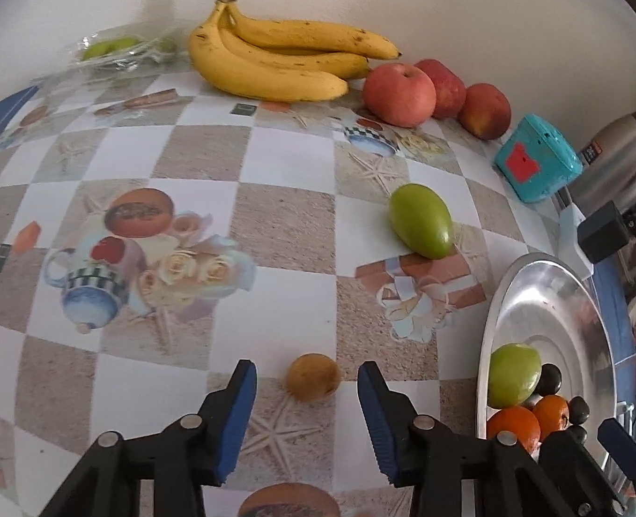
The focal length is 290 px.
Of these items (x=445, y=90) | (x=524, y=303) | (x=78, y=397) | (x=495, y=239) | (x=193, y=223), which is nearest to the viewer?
(x=78, y=397)

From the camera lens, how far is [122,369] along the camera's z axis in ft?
0.389

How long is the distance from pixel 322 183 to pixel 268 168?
0.041 m

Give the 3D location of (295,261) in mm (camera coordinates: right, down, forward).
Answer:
(-13, 2, 171)

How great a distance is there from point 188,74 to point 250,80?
0.360 feet

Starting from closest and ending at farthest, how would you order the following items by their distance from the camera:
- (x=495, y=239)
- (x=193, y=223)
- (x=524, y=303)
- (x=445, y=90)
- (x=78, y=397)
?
(x=78, y=397), (x=193, y=223), (x=524, y=303), (x=495, y=239), (x=445, y=90)

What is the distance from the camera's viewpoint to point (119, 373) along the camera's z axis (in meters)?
0.117

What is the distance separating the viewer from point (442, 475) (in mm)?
50

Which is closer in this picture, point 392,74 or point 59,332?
point 59,332

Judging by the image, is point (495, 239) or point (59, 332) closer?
point (59, 332)

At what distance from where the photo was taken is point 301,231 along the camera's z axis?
18.2cm

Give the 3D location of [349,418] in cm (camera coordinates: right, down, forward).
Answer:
(1.7, 8.4, 13.4)

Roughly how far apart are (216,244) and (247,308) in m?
0.044

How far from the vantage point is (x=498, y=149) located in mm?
325

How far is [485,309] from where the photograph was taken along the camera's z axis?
0.615ft

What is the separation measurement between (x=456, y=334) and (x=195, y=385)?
163 millimetres

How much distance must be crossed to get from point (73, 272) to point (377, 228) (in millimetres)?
207

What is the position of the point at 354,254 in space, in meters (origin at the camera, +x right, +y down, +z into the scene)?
(0.023, -0.002, 0.182)

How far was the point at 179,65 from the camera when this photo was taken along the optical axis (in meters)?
0.273

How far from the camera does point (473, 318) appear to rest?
7.13 inches

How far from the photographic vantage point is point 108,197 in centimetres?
16.4

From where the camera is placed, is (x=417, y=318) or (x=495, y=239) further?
(x=495, y=239)

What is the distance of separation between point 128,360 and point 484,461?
164 mm
